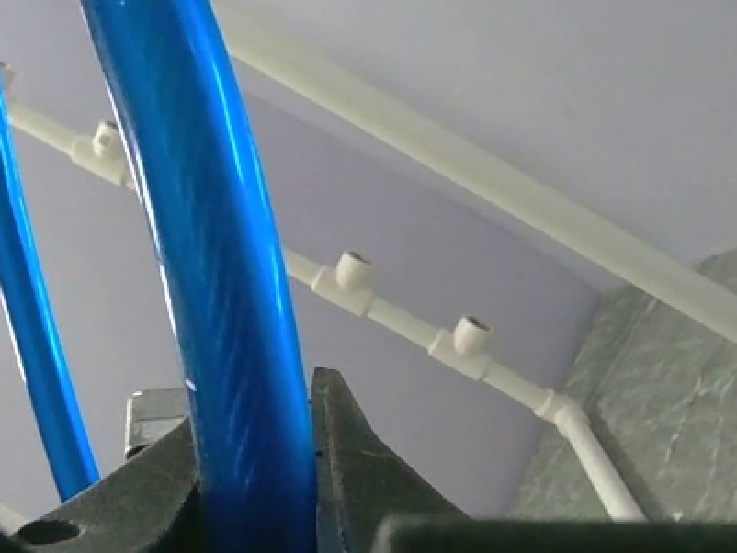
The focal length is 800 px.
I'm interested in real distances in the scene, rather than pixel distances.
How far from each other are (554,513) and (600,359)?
0.193 m

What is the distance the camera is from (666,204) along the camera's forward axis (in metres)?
0.793

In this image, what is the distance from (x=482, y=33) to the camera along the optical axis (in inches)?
27.47

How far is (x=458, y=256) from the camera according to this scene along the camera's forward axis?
1.025 m

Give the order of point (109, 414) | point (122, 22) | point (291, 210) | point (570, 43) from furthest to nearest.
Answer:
point (291, 210), point (109, 414), point (570, 43), point (122, 22)

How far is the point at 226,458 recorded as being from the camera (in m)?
0.083

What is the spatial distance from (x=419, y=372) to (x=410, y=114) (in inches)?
21.84

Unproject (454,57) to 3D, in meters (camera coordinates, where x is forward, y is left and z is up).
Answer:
(0.750, -0.079, 0.203)

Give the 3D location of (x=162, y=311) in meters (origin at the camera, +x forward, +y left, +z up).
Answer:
(0.936, 0.246, -0.042)

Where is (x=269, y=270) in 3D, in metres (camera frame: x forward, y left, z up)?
(0.083, 0.010, 0.001)

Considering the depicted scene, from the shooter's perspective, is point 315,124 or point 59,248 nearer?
point 59,248

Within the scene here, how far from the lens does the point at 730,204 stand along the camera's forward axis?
2.427 ft

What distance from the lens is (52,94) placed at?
955 mm

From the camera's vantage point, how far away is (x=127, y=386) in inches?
35.88

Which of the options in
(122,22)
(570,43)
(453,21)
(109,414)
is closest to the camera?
(122,22)

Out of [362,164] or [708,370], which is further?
[362,164]

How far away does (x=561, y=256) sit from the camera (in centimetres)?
103.0

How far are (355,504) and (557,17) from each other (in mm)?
615

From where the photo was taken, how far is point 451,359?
0.872 metres

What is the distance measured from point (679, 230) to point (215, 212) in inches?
31.87

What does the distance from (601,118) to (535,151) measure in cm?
11.2

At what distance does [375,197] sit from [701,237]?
0.388 metres

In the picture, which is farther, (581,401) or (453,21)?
(581,401)
